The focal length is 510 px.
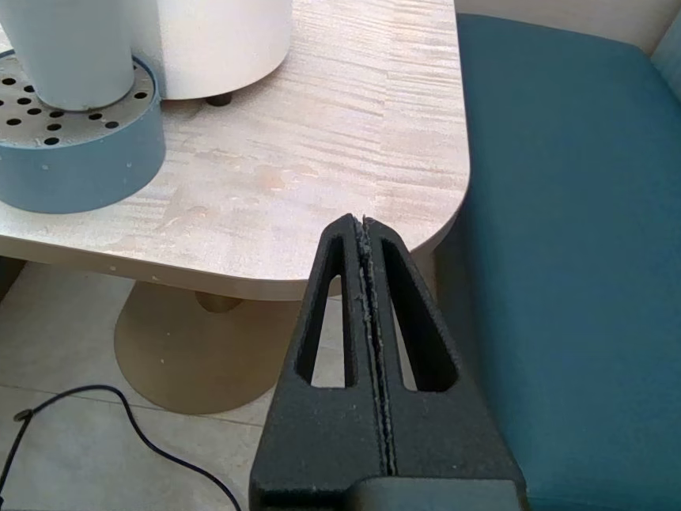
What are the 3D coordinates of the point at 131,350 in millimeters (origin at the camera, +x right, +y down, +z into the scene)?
(-415, 187, 984)

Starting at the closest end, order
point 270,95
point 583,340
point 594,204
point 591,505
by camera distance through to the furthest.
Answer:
point 270,95 < point 591,505 < point 583,340 < point 594,204

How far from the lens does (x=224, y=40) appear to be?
1.167ft

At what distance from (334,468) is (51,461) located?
3.173ft

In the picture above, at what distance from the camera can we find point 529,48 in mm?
1114

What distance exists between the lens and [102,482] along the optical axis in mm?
825

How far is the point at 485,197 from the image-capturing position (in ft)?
2.562

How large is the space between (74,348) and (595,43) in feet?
4.202

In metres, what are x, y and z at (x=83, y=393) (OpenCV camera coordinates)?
(-0.480, 0.257, 0.918)

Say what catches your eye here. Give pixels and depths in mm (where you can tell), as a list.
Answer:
- black cable [138, 429]
- cup [55, 33]: 256 mm

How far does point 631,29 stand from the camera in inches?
50.20

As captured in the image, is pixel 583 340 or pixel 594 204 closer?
pixel 583 340

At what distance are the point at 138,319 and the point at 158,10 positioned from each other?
81.9 cm

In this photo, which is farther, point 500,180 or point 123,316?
point 123,316

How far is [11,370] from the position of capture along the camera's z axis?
0.927m

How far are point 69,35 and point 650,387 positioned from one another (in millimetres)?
655

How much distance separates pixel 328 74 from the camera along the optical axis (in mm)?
432

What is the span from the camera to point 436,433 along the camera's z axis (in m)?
0.074
